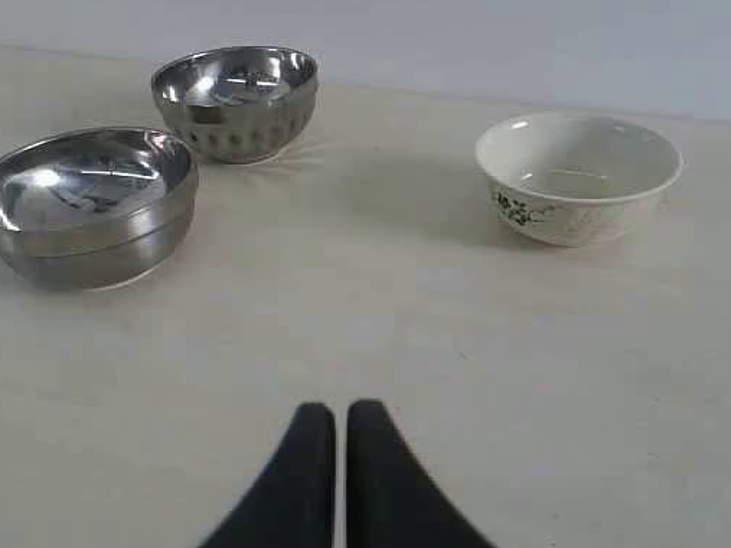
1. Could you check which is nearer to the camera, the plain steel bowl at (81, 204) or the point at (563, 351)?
the point at (563, 351)
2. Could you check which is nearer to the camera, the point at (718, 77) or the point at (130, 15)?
the point at (718, 77)
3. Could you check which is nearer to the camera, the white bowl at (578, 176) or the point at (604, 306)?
the point at (604, 306)
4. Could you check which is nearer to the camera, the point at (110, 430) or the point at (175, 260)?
the point at (110, 430)
